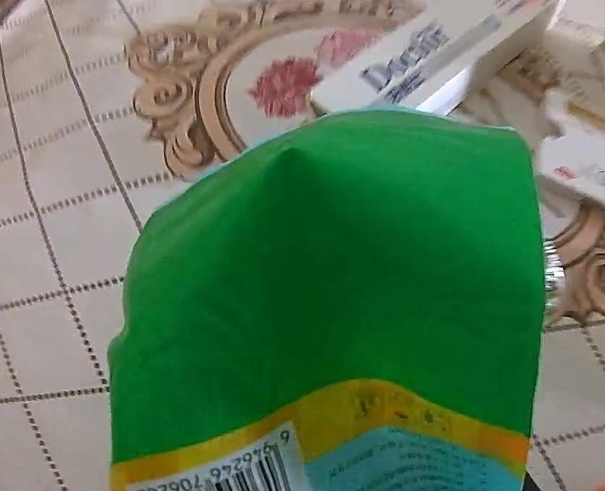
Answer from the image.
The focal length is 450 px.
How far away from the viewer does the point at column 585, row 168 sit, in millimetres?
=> 301
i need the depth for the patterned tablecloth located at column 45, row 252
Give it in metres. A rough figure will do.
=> 0.32
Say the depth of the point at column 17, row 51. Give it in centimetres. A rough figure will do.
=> 41
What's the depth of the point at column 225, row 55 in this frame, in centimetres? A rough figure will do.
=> 36
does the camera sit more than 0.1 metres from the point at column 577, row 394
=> Yes.
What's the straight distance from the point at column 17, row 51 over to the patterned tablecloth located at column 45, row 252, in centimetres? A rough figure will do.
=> 29
